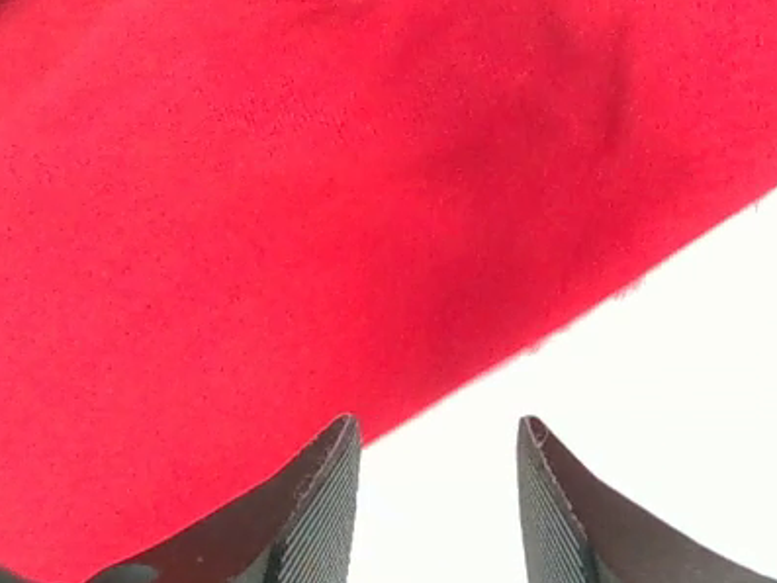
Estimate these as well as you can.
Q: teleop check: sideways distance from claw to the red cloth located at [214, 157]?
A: Roughly 6.0 centimeters to the left.
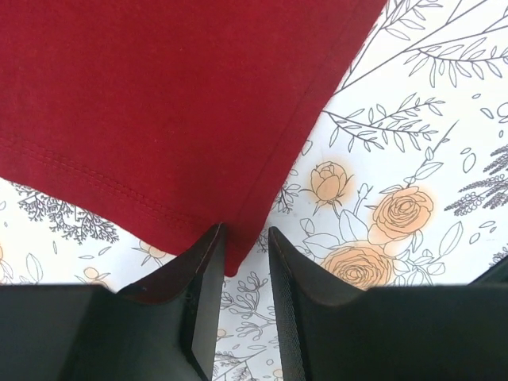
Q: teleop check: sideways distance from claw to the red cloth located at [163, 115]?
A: Roughly 3.3 centimeters to the left.
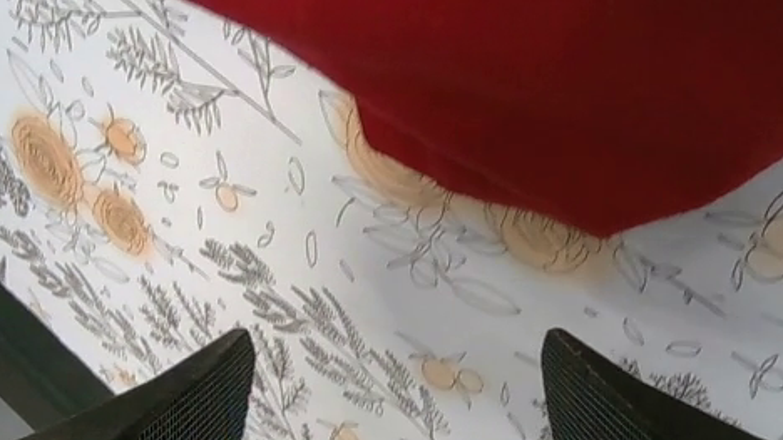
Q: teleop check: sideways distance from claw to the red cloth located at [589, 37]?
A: Roughly 3.3 centimeters to the right.
